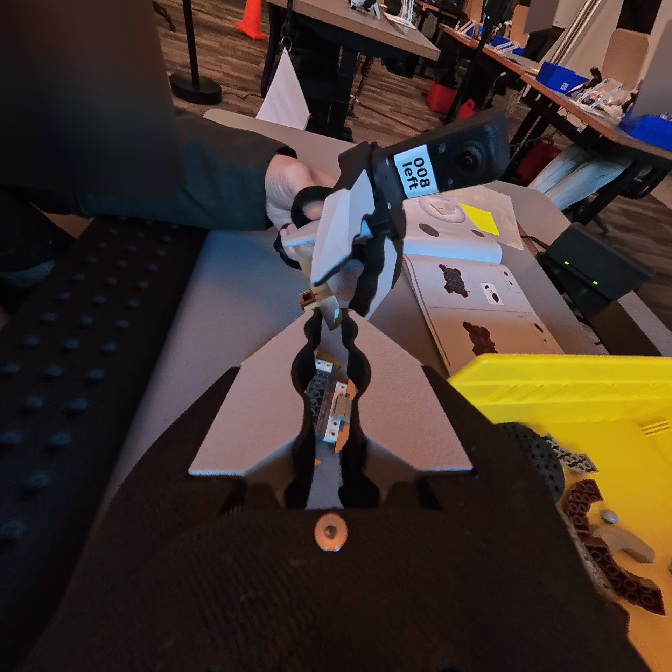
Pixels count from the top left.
point (x=406, y=410)-to-point (x=601, y=331) depth gap:
31.2 cm
straight-line distance point (x=408, y=142) to point (x=406, y=410):
23.5 cm
point (x=408, y=142) range from camera:
22.8 cm
point (x=546, y=342) camera distance:
34.8 cm
measured depth of point (x=560, y=333):
36.6 cm
point (x=543, y=380) range from camera:
19.9 cm
point (x=262, y=190) distance from viewpoint:
26.9 cm
